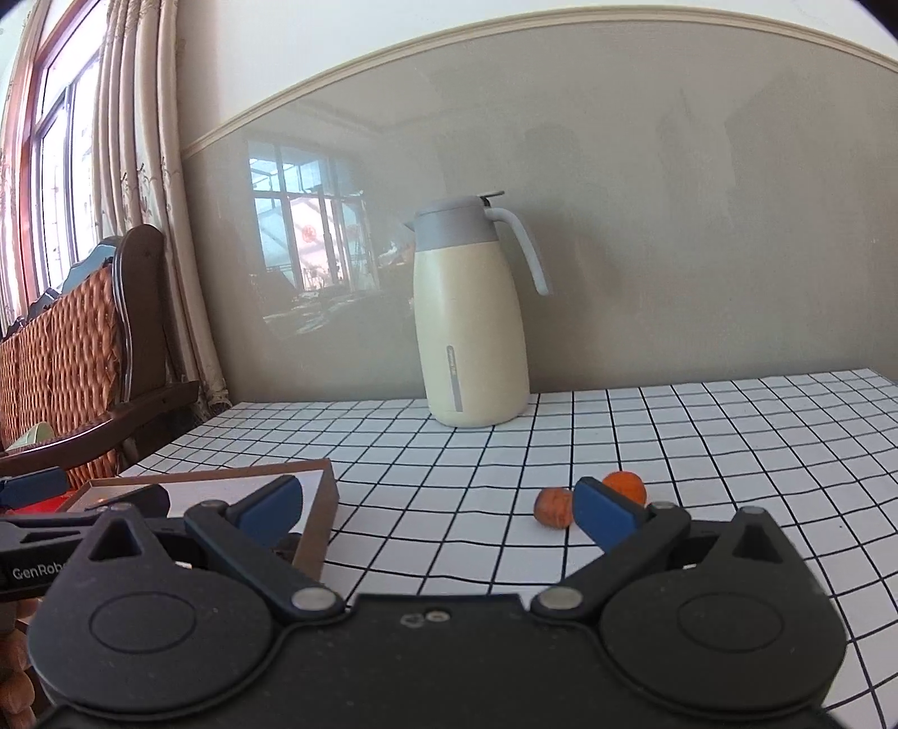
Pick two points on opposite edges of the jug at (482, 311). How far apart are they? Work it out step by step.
Actual size ~ 26.8 cm
Endpoints: (468, 195), (496, 423)
Size in the image = sqrt((496 - 468)**2 + (423 - 195)**2) = 230 px
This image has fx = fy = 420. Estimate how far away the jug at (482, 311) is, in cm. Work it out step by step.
Depth = focal length * actual size / size in the image = 420 * 26.8 / 230 = 48.9 cm
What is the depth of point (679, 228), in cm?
47.4
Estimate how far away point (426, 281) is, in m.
0.477
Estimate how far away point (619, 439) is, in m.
0.411
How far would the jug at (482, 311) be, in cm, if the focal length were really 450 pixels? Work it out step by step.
Depth = focal length * actual size / size in the image = 450 * 26.8 / 230 = 52.4 cm
